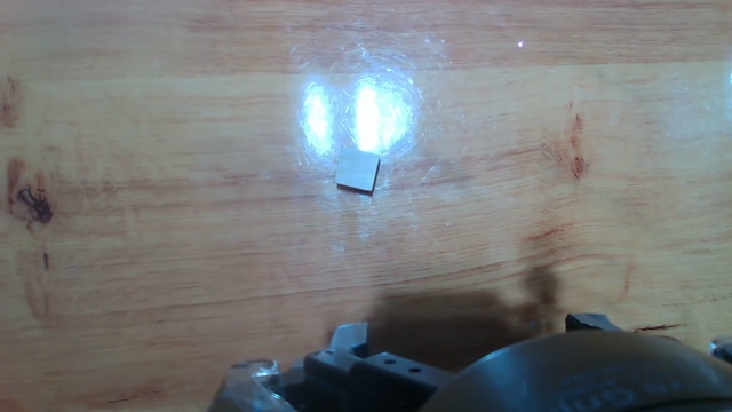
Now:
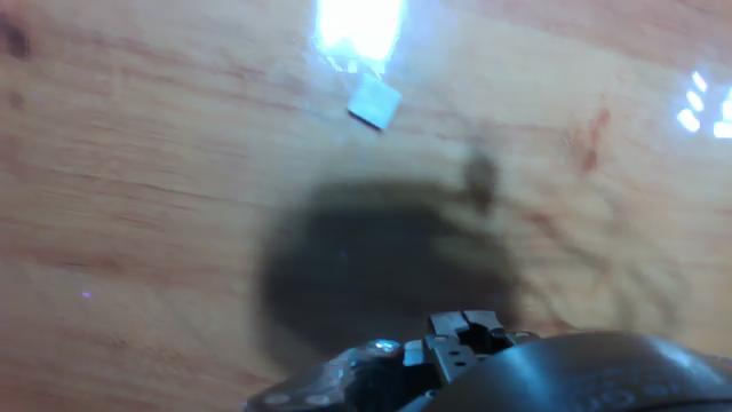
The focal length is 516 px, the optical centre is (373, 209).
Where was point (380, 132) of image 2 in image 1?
[370, 194]
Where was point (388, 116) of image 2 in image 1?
[372, 177]
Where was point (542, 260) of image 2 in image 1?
[568, 275]
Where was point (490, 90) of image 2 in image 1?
[461, 131]
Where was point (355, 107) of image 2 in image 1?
[341, 179]
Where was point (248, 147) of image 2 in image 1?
[256, 243]
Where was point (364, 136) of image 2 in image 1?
[358, 204]
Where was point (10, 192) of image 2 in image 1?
[54, 345]
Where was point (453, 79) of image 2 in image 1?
[424, 130]
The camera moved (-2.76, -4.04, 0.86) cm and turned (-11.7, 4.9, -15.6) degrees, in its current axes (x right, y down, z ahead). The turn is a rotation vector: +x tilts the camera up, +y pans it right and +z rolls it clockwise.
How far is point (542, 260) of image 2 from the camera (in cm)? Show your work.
In image 1: (568, 275)
Lens distortion: small
Without the rotation = (568, 275) rotated by (11.7, -4.9, 15.6) degrees = (507, 212)
Parallax in y = 212 − 260 = -48 px
Pixels from centre = 212 − 209 = 3 px
Depth = (focal length × move down − pixels from centre × move ahead) / parallax = (516 × (-4.04) − 3 × 0.86) / (-48) = (-2084.64 − 2.58) / (-48) = -2087.22 / (-48) = 43.5 cm
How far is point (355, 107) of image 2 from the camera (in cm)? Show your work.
In image 1: (341, 179)
Lens distortion: small
Without the rotation = (341, 179) rotated by (11.7, -4.9, 15.6) degrees = (319, 57)
Parallax in y = 57 − 107 = -50 px
Pixels from centre = 57 − 209 = -152 px
Depth = (focal length × move down − pixels from centre × move ahead) / parallax = (516 × (-4.04) − (-152) × 0.86) / (-50) = (-2084.64 − (-130.72)) / (-50) = -1953.92 / (-50) = 39.1 cm
